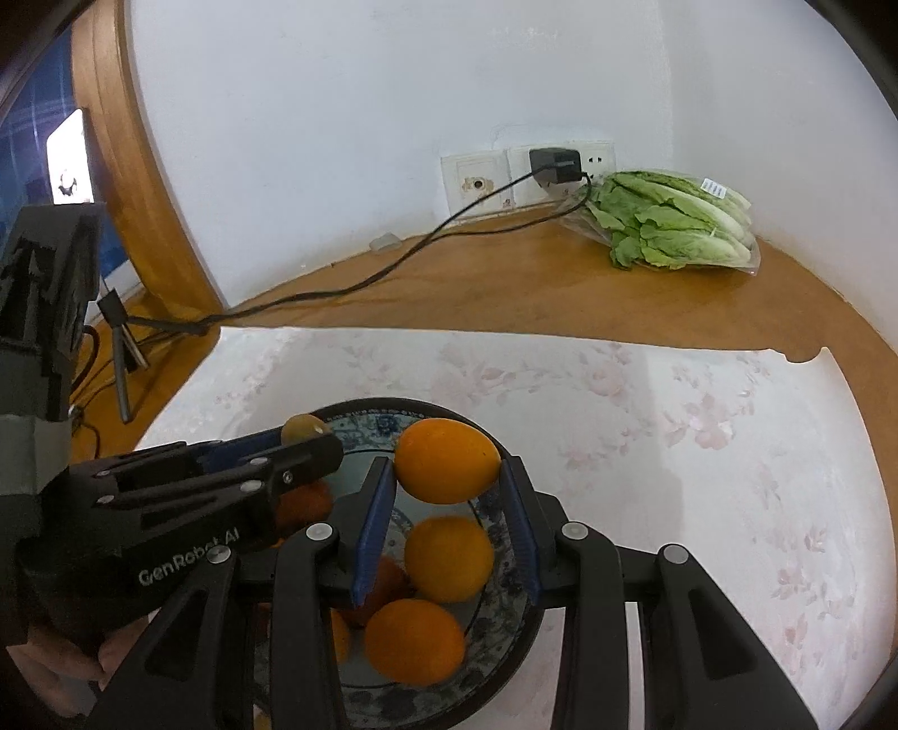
Question: Hey, how wide's the orange? Answer in a sentence.
Answer: Edge to edge, the orange spans 37mm.

Question: Which is closer to where the photo was taken from, the table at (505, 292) or the white flowery cloth? Answer in a sentence.
Answer: Of the table and the white flowery cloth, the camera is closer to the white flowery cloth.

Question: distance the white flowery cloth at (674, 421) and the orange at (448, 462)
Answer in a sentence.
Answer: A string stretched from the white flowery cloth to the orange would measure 134mm.

